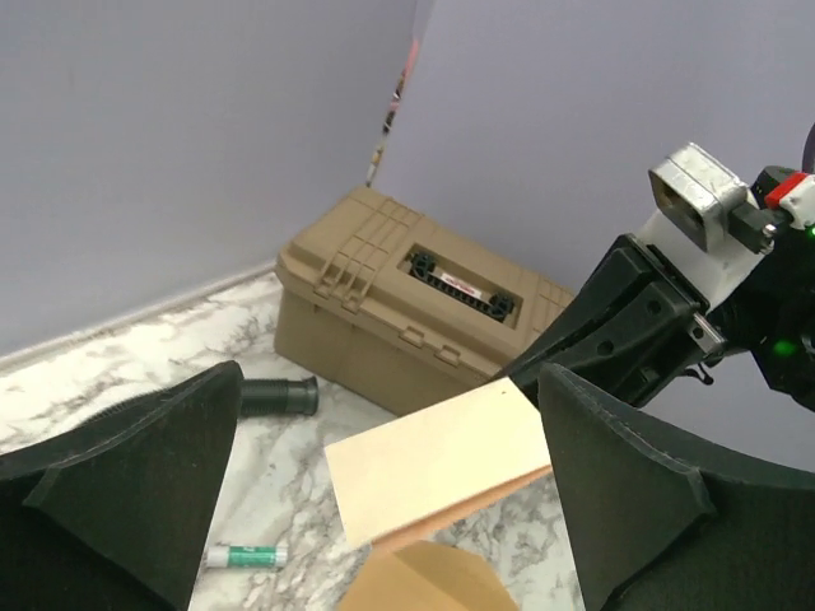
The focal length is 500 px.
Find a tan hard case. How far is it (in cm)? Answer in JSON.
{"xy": [382, 325], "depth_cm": 61.3}
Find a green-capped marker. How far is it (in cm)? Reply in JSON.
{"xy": [248, 555], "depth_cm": 51.7}
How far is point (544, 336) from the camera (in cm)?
29.4
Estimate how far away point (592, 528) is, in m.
0.106
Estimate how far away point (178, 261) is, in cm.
73.4
